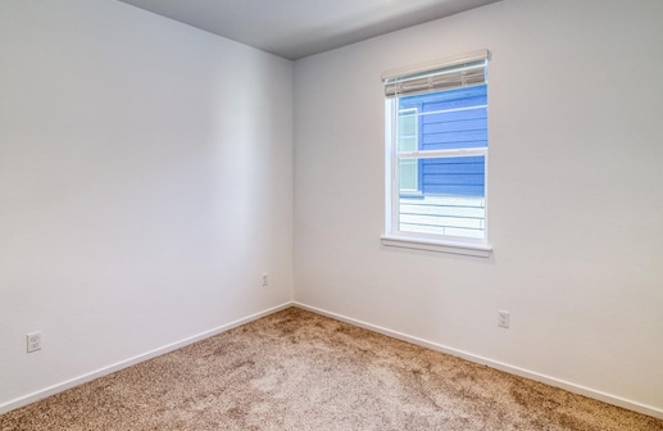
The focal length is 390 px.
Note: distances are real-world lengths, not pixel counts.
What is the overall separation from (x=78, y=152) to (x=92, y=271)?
77 centimetres

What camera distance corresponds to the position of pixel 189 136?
9.93 feet

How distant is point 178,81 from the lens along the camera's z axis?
293 cm

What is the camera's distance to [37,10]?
87.7 inches

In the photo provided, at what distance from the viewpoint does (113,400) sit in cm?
231

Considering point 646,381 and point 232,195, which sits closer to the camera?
point 646,381

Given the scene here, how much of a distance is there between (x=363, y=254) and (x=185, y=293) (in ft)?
4.96

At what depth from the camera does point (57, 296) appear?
2.38 meters

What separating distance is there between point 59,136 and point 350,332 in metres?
2.57

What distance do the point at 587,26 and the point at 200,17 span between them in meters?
2.56

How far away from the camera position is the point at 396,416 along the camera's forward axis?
2179 mm

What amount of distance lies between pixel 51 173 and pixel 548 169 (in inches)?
120

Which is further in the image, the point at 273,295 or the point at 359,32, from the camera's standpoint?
the point at 273,295

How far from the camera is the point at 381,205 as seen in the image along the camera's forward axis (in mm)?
3286

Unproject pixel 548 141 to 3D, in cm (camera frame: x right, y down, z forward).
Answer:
(136, -46, 244)

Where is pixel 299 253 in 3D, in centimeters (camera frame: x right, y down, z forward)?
(-33, 38, 394)

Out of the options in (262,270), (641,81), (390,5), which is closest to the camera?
(641,81)

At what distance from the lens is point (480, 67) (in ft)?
8.73

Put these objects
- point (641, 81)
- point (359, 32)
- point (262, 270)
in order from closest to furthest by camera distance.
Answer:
point (641, 81)
point (359, 32)
point (262, 270)

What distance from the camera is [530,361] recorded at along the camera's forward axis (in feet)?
8.48

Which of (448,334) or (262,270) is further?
(262,270)

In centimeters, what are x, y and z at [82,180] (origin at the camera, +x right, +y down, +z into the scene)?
(-159, -23, 245)

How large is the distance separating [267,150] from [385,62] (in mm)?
1336
